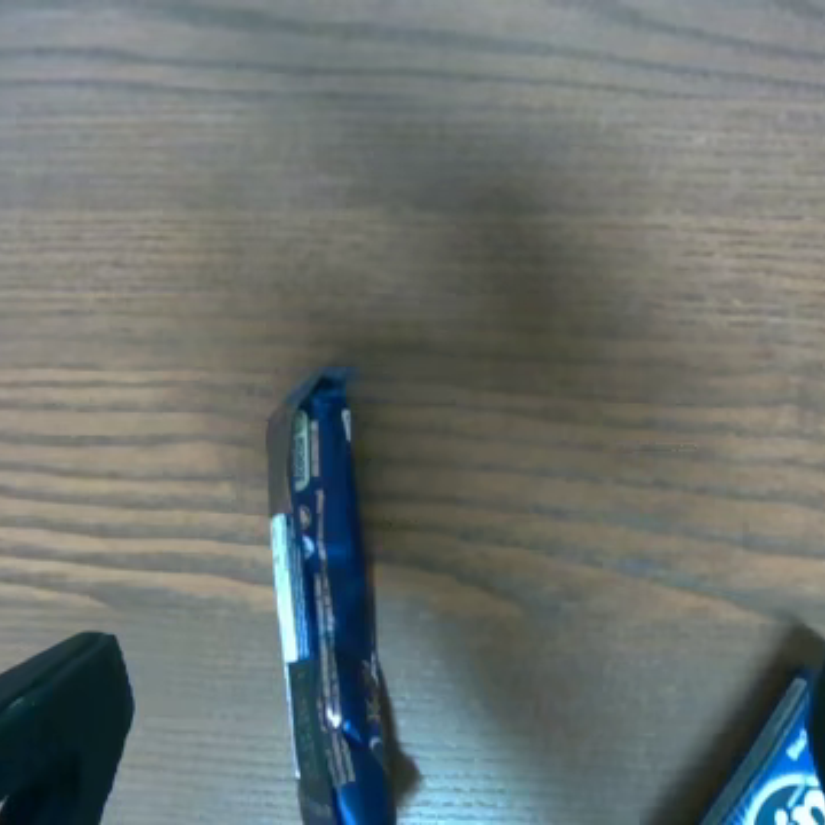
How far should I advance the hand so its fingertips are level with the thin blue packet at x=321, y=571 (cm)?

10.1 cm

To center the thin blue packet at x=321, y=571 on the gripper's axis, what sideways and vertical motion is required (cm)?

3.9 cm to the left and 6.2 cm down

